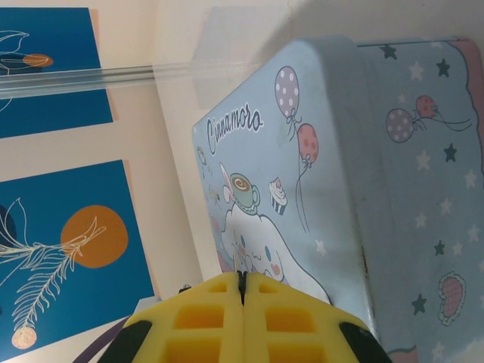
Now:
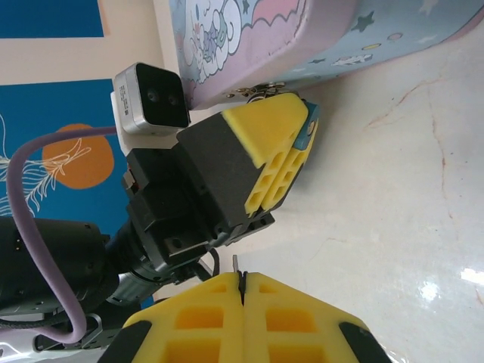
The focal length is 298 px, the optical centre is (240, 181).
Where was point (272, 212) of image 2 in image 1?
hidden
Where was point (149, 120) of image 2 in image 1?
hidden
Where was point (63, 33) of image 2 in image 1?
[76, 124]
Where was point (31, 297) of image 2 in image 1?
moved
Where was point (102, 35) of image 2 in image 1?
[111, 120]
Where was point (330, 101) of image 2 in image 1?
hidden
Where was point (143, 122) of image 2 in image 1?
hidden
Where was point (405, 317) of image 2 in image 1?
out of view
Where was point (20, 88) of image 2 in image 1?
[38, 178]
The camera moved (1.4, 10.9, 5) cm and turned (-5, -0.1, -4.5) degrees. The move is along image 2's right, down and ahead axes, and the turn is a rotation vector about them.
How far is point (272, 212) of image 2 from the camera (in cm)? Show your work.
Same point in image 1: hidden, so can't triangulate
Depth by eye ~ 29.2 cm
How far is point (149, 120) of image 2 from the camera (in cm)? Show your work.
Same point in image 1: hidden, so can't triangulate
Depth by eye ~ 18.3 cm
